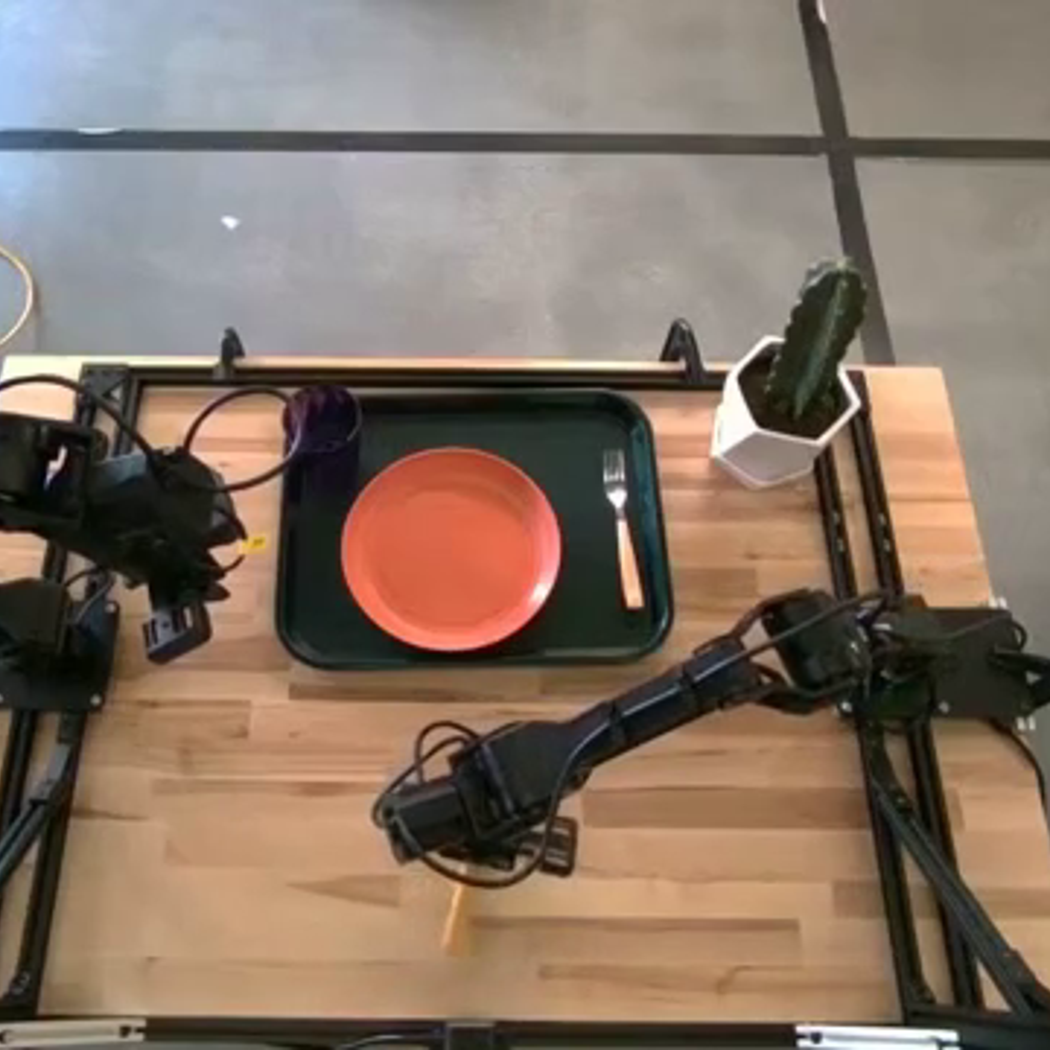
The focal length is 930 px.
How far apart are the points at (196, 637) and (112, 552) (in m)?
0.091
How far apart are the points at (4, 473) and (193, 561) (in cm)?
23.5
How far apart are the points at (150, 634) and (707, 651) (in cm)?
43.3
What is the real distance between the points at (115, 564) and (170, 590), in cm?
5.2
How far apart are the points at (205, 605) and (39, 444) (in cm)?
18.2
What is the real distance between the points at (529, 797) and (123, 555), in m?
0.369
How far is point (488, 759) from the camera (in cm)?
75.9
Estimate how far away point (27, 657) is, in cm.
90.8
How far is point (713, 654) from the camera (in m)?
0.696
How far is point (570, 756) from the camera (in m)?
0.732
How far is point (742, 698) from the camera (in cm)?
68.3
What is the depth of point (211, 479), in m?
0.749
